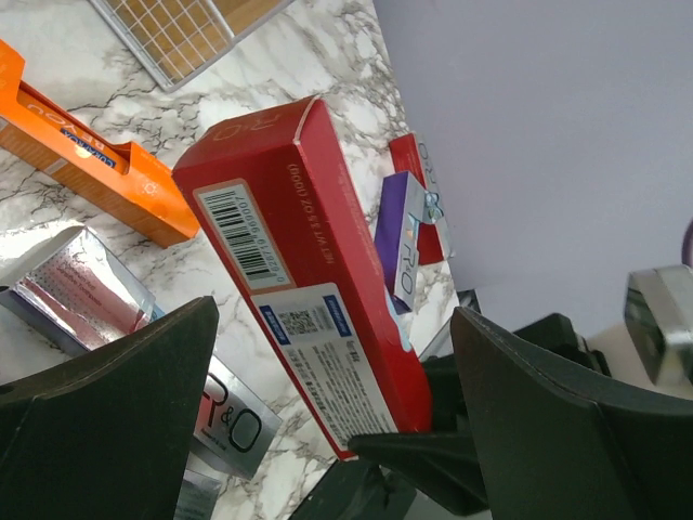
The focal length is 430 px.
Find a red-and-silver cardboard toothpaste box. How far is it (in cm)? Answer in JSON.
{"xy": [265, 184], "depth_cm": 13.5}
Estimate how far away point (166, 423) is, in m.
0.110
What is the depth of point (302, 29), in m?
0.485
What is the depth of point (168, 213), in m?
0.270
